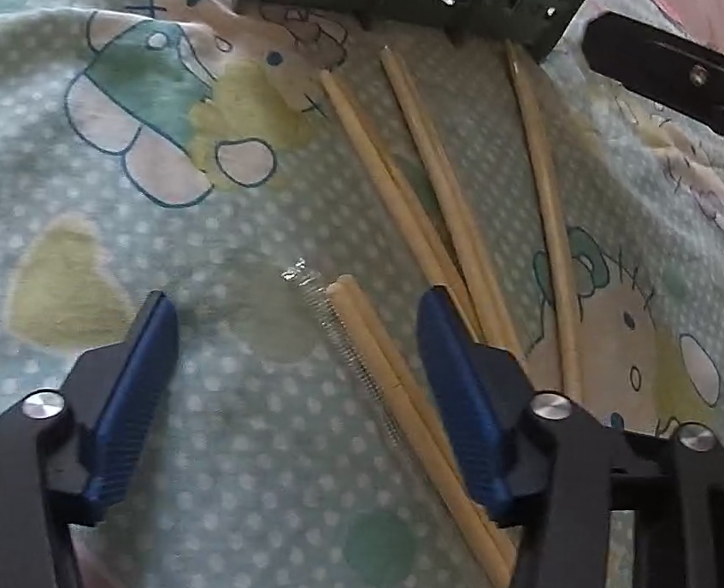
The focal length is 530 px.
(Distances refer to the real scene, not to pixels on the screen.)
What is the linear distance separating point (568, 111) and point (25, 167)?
23.8cm

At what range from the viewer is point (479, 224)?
0.176 metres

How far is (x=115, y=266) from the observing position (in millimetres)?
119

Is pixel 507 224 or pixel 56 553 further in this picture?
pixel 507 224

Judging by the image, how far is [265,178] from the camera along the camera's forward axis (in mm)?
148

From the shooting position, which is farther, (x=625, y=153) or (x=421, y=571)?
(x=625, y=153)

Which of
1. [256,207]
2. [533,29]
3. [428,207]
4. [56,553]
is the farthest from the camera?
[533,29]

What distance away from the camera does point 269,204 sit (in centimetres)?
14.5

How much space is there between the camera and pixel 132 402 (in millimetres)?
86

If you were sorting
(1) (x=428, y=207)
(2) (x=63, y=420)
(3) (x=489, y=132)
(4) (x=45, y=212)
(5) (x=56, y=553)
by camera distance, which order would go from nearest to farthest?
(5) (x=56, y=553) → (2) (x=63, y=420) → (4) (x=45, y=212) → (1) (x=428, y=207) → (3) (x=489, y=132)

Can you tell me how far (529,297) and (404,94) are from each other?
85mm

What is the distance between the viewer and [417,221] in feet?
0.526

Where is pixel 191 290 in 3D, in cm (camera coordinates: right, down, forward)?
(-4.2, 0.0, 12.6)

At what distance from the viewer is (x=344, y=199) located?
15.7cm

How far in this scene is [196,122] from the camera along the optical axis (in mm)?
145

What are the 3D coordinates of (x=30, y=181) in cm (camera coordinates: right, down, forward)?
(-8.6, -2.6, 11.5)

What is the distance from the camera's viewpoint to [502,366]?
9.9 cm

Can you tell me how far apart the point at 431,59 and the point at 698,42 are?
50.7 cm

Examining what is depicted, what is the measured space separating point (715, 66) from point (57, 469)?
16.3cm

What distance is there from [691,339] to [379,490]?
16.6 centimetres

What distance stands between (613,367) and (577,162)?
95 mm

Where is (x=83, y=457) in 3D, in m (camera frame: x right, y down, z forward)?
(-0.040, 0.027, 0.070)

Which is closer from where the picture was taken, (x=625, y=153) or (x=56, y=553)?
(x=56, y=553)
